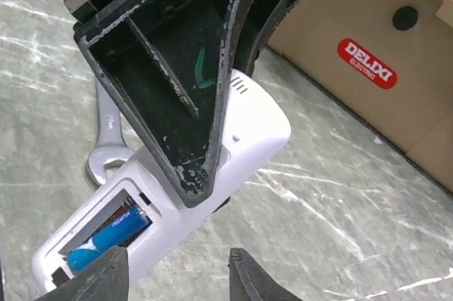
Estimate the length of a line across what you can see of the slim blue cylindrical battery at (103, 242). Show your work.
True size: about 4.2 cm
Edge pixels: (70, 266), (143, 214)
Apparent size = sqrt((143 - 70)^2 + (266 - 214)^2) = 90 px
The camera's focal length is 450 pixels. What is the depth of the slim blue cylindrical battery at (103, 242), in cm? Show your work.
Depth = focal length * true size / apparent size = 450 * 4.2 / 90 = 21.0 cm
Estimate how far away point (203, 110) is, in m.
0.184
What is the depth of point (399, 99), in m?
0.500
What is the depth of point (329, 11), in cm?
49.6
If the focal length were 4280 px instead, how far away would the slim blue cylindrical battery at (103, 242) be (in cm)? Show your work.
Depth = focal length * true size / apparent size = 4280 * 4.2 / 90 = 199.7 cm
